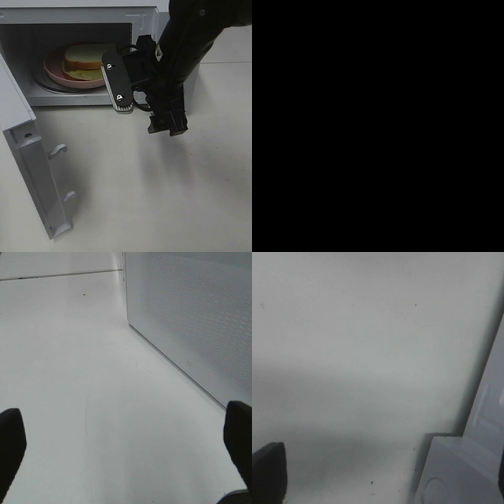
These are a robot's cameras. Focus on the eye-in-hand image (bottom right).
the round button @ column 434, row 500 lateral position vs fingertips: 1.5 inches to the right
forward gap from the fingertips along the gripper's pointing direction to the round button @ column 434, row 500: 4.2 inches
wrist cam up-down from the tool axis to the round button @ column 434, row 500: 4.5 inches down
